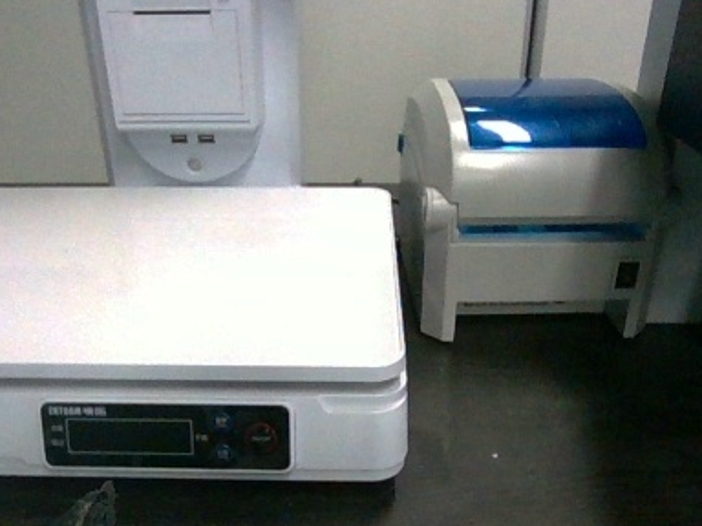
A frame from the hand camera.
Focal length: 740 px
Check whether the white printer at x=536, y=201 sits less than 70 cm away from the jaw tips. Return a boolean.
True
